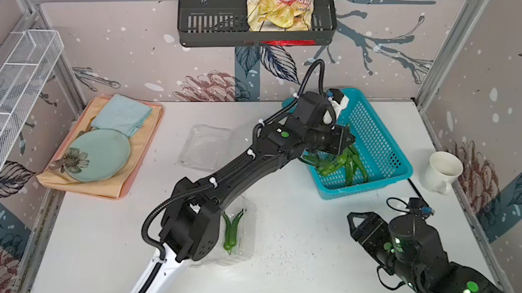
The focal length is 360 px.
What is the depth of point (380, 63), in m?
1.157
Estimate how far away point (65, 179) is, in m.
1.026
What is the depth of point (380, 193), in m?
1.001
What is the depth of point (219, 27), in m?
1.069
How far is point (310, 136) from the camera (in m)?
0.768
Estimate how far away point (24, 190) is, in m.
0.962
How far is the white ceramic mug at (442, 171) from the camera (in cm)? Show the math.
True size ~ 11.1 cm
Edges: (433, 189), (451, 153)
Size in pixels = sqrt((451 - 433)**2 + (189 - 153)**2) = 40 px
Distance = focal length * true size / size in pixels = 360 * 11.1 / 40 = 99.9 cm
